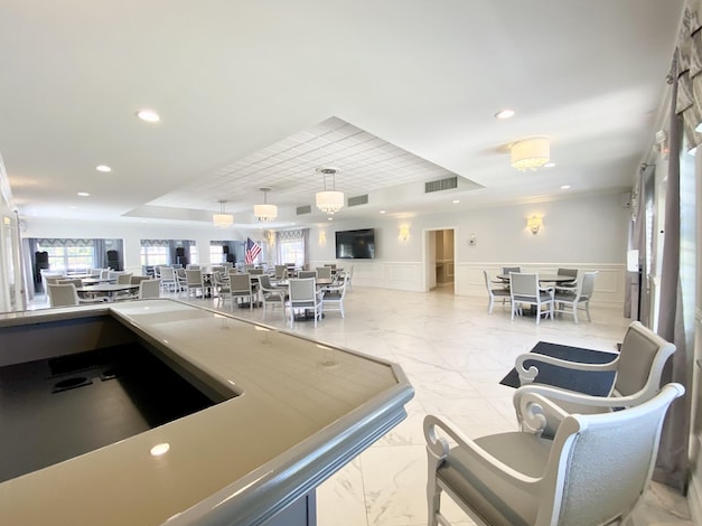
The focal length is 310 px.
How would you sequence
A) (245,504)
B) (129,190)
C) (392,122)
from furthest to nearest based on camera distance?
1. (129,190)
2. (392,122)
3. (245,504)

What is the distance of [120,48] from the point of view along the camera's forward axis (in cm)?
174

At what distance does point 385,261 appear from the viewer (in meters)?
10.5

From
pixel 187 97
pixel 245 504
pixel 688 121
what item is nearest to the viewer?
pixel 245 504

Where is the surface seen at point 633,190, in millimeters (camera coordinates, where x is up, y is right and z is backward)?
(1336, 5229, -5768)

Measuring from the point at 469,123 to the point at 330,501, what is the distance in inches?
120

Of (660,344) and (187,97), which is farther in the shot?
(187,97)

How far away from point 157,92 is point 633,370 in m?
3.24

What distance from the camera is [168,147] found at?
10.9 feet

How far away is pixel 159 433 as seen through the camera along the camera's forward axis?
1.79ft

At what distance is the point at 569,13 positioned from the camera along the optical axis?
5.12 feet

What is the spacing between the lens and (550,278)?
20.2 feet

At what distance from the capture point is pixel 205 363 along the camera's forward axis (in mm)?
911

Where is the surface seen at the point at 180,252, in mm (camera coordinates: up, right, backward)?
(446, -7228, -13300)

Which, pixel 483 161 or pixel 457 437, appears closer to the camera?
pixel 457 437

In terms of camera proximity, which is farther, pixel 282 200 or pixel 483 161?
pixel 282 200

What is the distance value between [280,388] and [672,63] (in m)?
2.88

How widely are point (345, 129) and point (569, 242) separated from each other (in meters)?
6.20

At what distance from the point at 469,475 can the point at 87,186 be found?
21.2 feet

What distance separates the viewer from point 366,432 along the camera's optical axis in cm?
59

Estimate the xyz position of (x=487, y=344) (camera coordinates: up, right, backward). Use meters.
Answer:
(-1.10, 1.85, -4.22)

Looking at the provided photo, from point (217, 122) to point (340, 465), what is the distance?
2.91 meters

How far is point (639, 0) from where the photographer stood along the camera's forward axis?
1.49m
